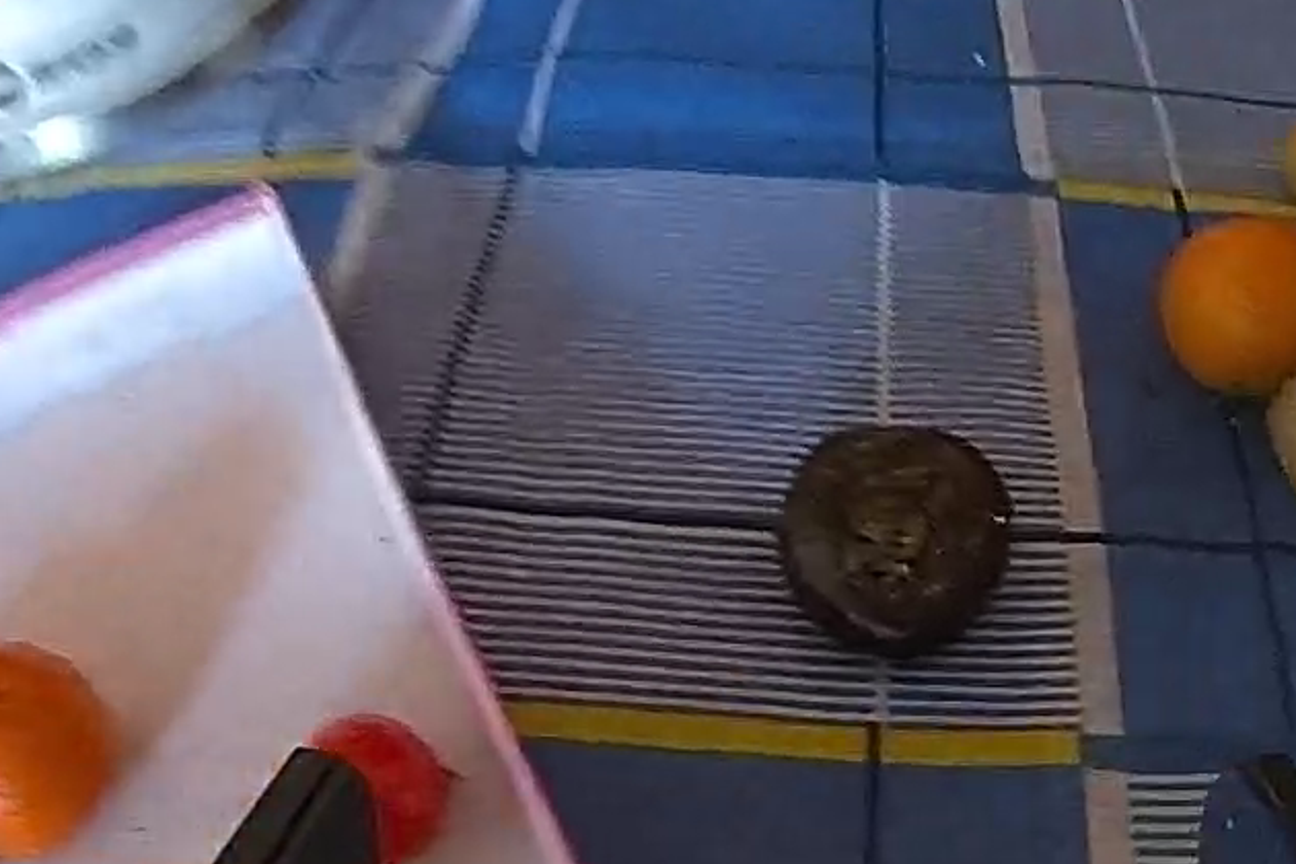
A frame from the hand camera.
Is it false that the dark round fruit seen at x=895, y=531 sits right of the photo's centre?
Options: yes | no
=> no
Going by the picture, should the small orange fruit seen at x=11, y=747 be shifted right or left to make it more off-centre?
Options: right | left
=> left
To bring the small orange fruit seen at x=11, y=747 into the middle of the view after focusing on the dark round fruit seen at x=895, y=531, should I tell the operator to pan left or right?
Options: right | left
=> left
